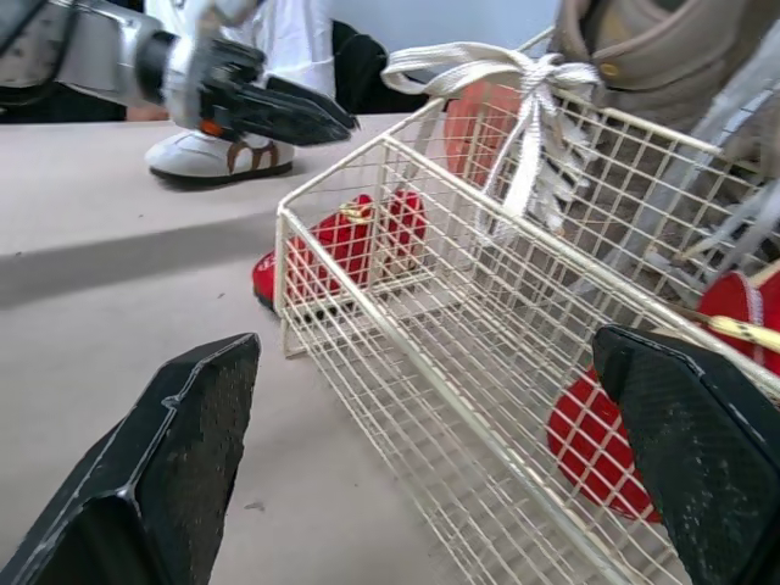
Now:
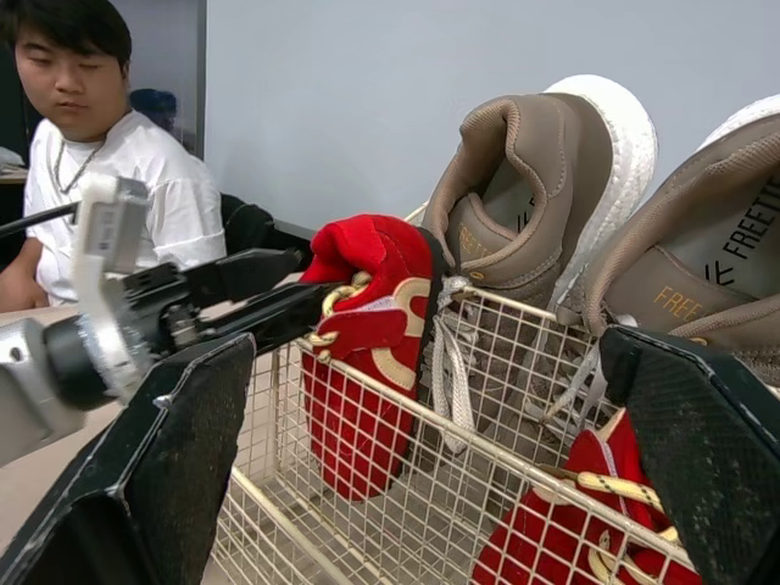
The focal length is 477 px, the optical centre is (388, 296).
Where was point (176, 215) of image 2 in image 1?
[286, 37]
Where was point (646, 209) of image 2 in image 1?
out of view
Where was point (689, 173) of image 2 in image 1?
out of view
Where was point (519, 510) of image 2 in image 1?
hidden
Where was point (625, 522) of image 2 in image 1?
[761, 371]
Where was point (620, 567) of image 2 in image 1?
hidden
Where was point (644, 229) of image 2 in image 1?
out of view
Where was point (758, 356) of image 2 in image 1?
out of view
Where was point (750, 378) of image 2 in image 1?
on the gripper
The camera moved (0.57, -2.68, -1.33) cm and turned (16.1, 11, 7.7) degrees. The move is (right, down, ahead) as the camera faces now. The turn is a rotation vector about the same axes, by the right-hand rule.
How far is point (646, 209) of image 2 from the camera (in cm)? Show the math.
Same point in image 1: out of view, so can't triangulate
Depth: about 20.1 cm
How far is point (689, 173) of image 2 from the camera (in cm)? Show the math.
Same point in image 1: out of view, so can't triangulate
Depth: about 18.7 cm
